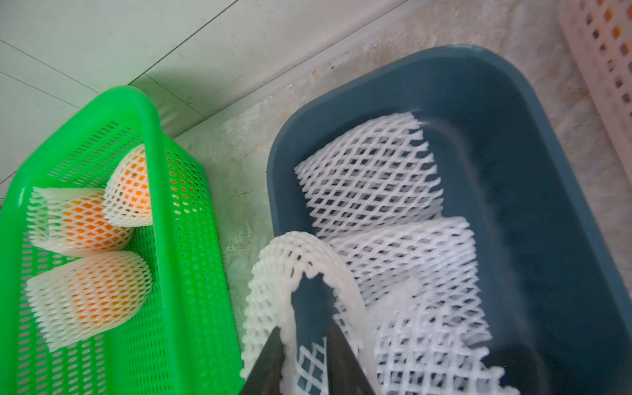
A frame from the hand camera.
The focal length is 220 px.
Can you tell how far the surface at 119,273 is from the camera?

0.245 m

Length of the straight line joining the surface at 441,97 and the surface at 119,273?

0.348 m

Depth estimate for the surface at 345,196, please.

0.160 m

Guess how far the surface at 341,193 is from the lens.

0.162 m

What depth does the camera see the surface at 441,97 at?

0.156 m

